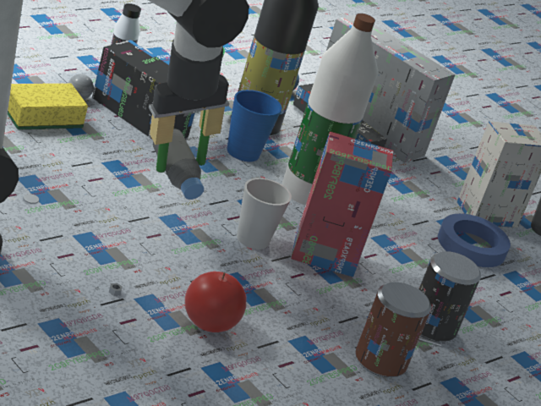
Operator: Determine the additional camera distance of pixel <146, 117> over the can at <392, 329>.
Robot: Seen from the camera, pixel <146, 117> lies further off than the can at <392, 329> by about 0.41 m.
Operator: Could you estimate how far the bottle at <183, 167> is from the camera?
Robot: Measured from the camera, the bottle at <183, 167> is 1.98 m away.
Operator: how far is it the can at <392, 329> to the box at <342, 204>
Robot: A string stretched from the can at <392, 329> to the box at <342, 204> would measure 0.24 m.
Operator: What's the depth of pixel <341, 34> in this frame?
Robot: Pixel <341, 34> sits 2.47 m from the camera.
Operator: How far off is pixel <333, 253> from whoever took this picture?
Robot: The image puts pixel <333, 253> at a depth of 2.08 m.
Operator: Quick check: how far is pixel <330, 52> from the bottle at <183, 167>?
Robot: Taking depth into account, pixel <330, 52> and the bottle at <183, 167> are 0.32 m apart.
Operator: What's the depth of the box at <342, 204> in this frame?
Robot: Looking through the camera, the box at <342, 204> is about 2.04 m away.
Operator: I'm wondering how far pixel <146, 117> is from pixel <370, 331>.
Robot: The distance of pixel <370, 331> from pixel <146, 117> is about 0.59 m.
